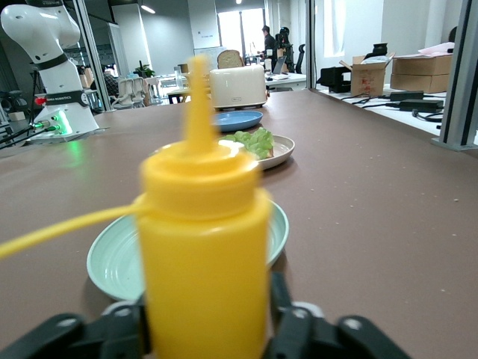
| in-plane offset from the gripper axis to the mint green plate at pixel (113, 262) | left 0.11 meters, then down 0.03 meters |
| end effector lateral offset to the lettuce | right 0.05 meters |
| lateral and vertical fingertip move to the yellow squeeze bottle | left 0.00 meters, then up 0.05 meters |
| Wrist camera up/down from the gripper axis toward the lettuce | up |
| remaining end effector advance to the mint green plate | 0.11 meters |
